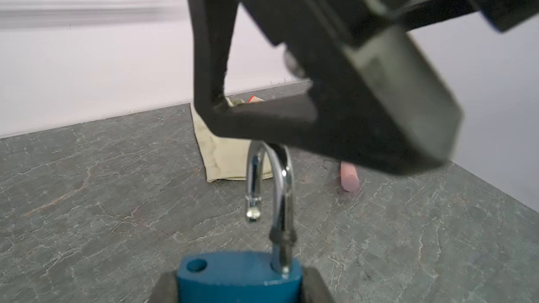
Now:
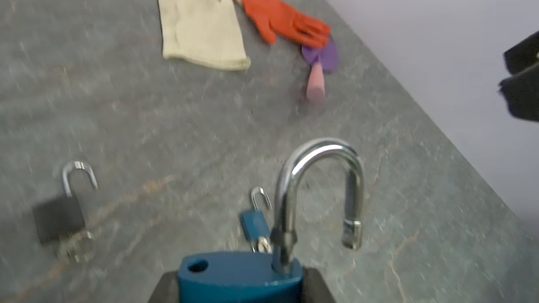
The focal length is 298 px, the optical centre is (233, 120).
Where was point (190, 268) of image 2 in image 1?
on the gripper
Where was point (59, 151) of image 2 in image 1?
[137, 289]
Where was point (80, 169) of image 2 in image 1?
hidden
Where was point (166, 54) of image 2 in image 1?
[210, 179]
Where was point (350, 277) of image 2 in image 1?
out of view
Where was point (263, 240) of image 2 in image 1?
out of view
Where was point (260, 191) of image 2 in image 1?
hidden
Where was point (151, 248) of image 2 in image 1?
out of view
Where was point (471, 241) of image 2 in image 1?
out of view
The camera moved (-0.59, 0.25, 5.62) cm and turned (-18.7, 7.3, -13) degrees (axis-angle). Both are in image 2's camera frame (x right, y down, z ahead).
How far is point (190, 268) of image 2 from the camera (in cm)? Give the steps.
Same point in image 1: it moves with the camera, so can't triangulate
Depth: about 9.2 cm
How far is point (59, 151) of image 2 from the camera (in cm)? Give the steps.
Same point in image 1: (137, 289)
Lens distortion: small, but non-square pixels can throw off triangulation
Depth: about 27.9 cm
